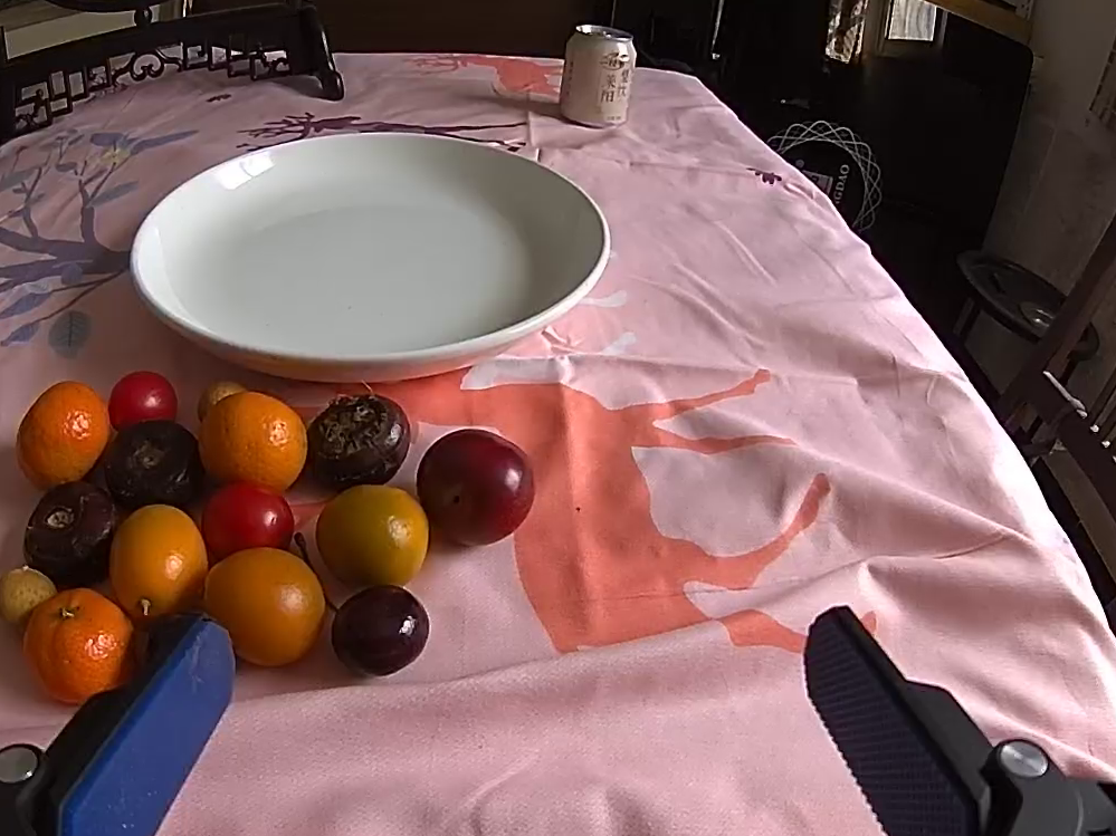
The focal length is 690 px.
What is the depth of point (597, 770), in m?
0.175
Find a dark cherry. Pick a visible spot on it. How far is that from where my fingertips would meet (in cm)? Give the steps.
Where the fingertips would meet: at (527, 610), depth ~ 12.9 cm
Dark cherry: at (379, 626), depth ~ 19.2 cm
Forward = object depth - fingertip depth = 19.2 - 12.9 = 6.3 cm
Right of the fingertips ~ -4.3 cm
Down from the fingertips ~ 2.4 cm
Straight-line distance = sqrt(forward**2 + right**2 + down**2) = sqrt(6.3**2 + (-4.3)**2 + 2.4**2) = 8.0 cm
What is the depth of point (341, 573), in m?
0.210
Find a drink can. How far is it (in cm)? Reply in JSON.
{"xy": [597, 57], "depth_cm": 54.9}
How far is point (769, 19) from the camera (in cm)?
109.5
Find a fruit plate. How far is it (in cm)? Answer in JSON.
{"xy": [330, 258], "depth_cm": 36.4}
